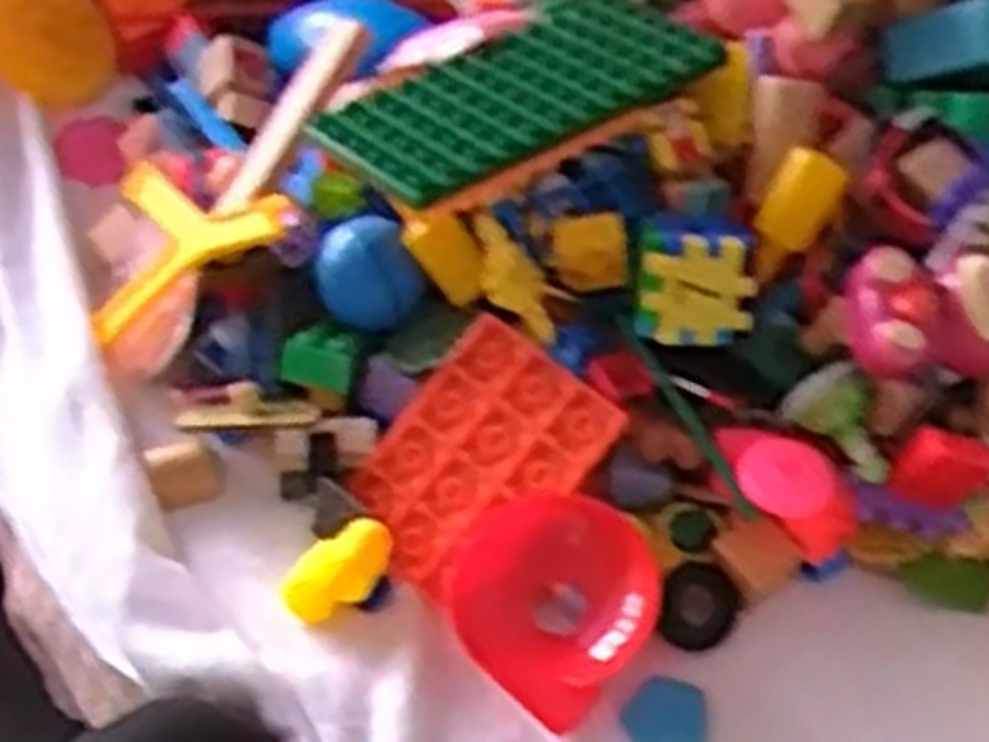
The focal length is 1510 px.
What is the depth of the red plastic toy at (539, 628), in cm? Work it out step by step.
Edges: (622, 512), (487, 677)
Actual size ≈ 9.7 cm
Size in pixels = √((622 − 487)² + (677 − 512)²) = 213 px
Depth = focal length × actual size / size in pixels = 1510 × 9.7 / 213 = 68.8 cm
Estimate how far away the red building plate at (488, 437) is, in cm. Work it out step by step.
Edges: (558, 362), (396, 576)
Actual size ≈ 12.8 cm
Size in pixels = √((558 − 396)² + (576 − 362)²) = 268 px
Depth = focal length × actual size / size in pixels = 1510 × 12.8 / 268 = 72.1 cm
